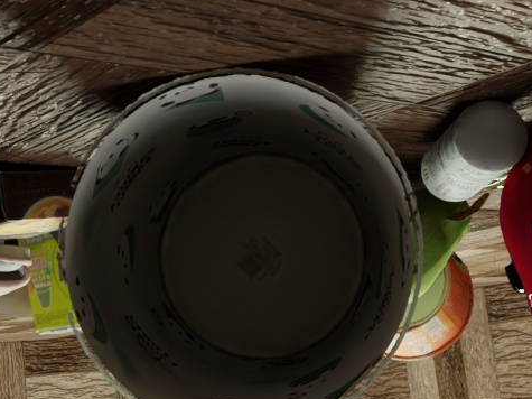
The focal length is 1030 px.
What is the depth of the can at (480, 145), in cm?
86.5
